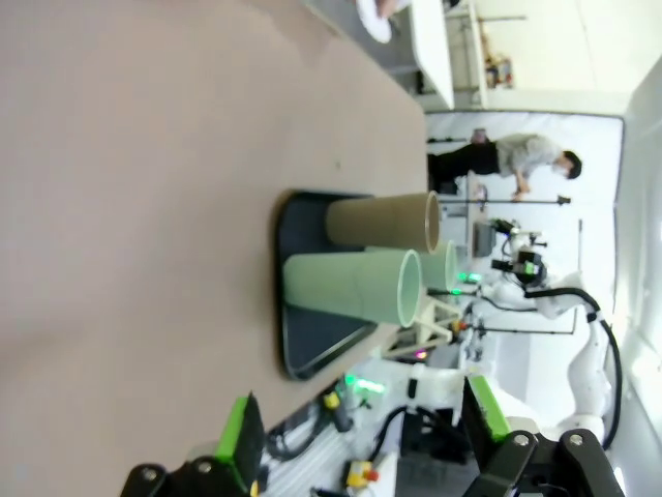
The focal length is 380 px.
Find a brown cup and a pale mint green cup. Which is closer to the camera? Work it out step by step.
Brown cup: pixel (403, 222), depth: about 48.7 cm
Pale mint green cup: pixel (364, 285), depth: about 40.6 cm
Compare the depths: 40.6 < 48.7
Closer: pale mint green cup
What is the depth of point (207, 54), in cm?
33.7
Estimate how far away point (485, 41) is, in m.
3.698
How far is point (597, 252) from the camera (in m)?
3.132
